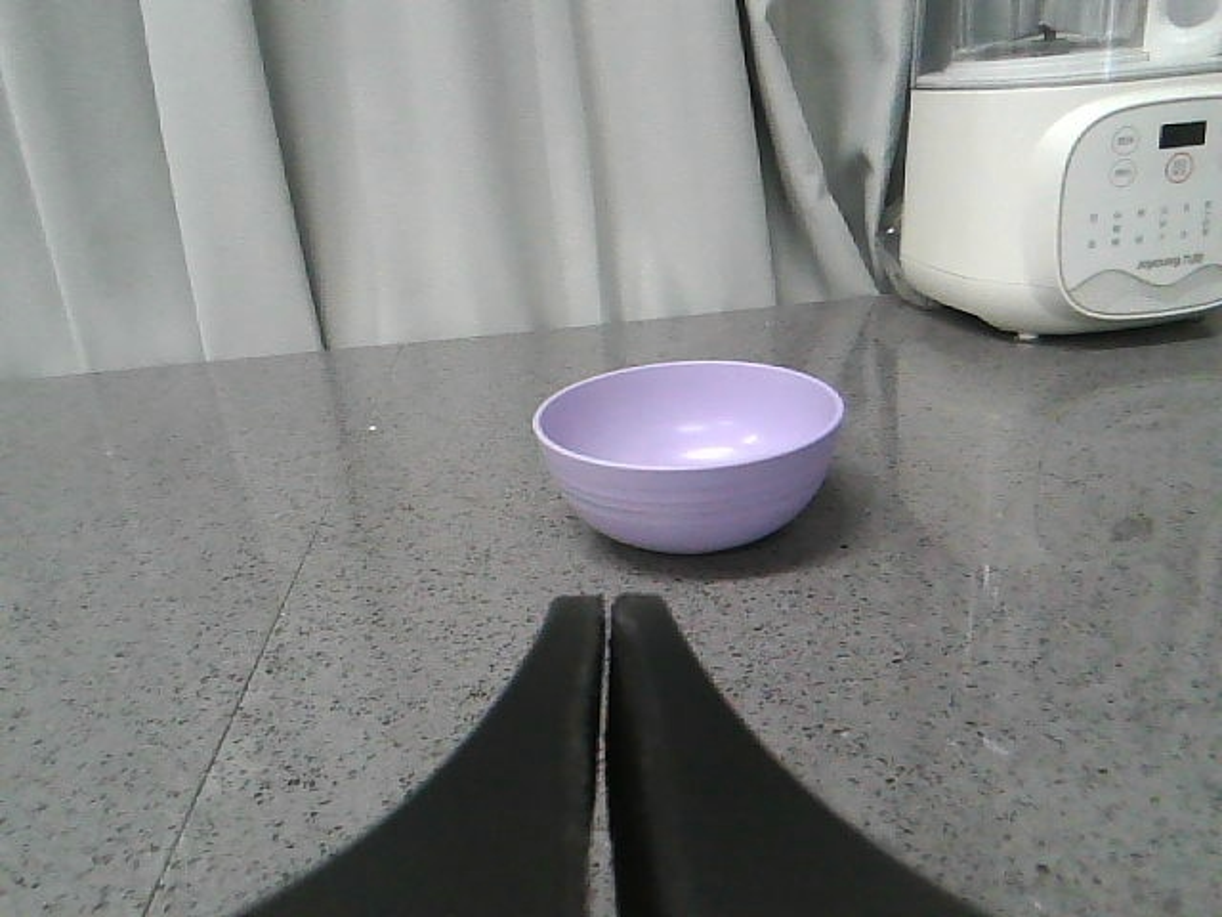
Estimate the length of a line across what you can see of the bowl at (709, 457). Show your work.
Actual size ~ 11.6 cm
Edge pixels: (545, 457), (831, 457)
Apparent size = 831 - 545 = 286 px
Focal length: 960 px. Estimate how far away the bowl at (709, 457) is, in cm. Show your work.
Depth = focal length * actual size / apparent size = 960 * 11.6 / 286 = 38.9 cm
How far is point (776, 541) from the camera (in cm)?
42.2
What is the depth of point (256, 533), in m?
0.476
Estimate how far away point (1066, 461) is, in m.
0.480
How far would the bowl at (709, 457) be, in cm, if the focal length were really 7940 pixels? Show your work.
Depth = focal length * actual size / apparent size = 7940 * 11.6 / 286 = 322.0 cm
